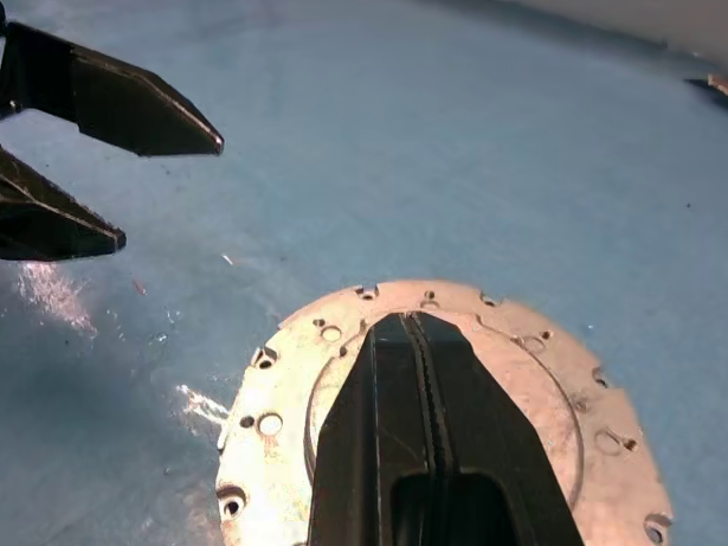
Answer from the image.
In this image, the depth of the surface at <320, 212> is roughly 22.8 centimetres.
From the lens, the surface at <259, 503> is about 9.5 centimetres away.
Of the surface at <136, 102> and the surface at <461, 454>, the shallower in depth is the surface at <461, 454>.
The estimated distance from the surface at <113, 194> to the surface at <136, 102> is 9.9 centimetres.
